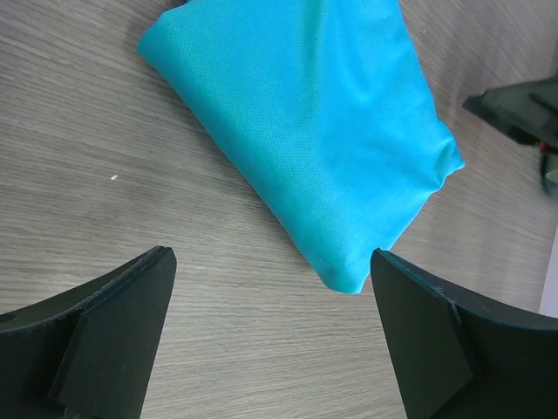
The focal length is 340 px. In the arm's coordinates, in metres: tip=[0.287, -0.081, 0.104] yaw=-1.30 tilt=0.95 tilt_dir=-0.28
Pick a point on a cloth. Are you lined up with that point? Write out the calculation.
Cloth: at (309, 91)
Going straight down, the gripper lands at: (189, 226)
Error right in the picture ≈ 0.057 m
Error up in the picture ≈ 0.084 m
Picture right, in the arm's axes = (cos(yaw), sin(yaw)) = (cos(-1.30), sin(-1.30)) = (0.267, -0.964)
Picture up, in the arm's axes = (-sin(yaw), cos(yaw)) = (0.964, 0.267)
Move = error right × picture right + error up × picture up = 0.057 × (0.267, -0.964) + 0.084 × (0.964, 0.267) = (0.096, -0.033) m
Target = tip + move = (0.287, -0.081) + (0.096, -0.033) = (0.383, -0.114) m
Length of the move = √(0.096² + (-0.033)²) = 0.102 m
Lined up (within 0.02 m)? 0.102 ≥ 0.02, so no
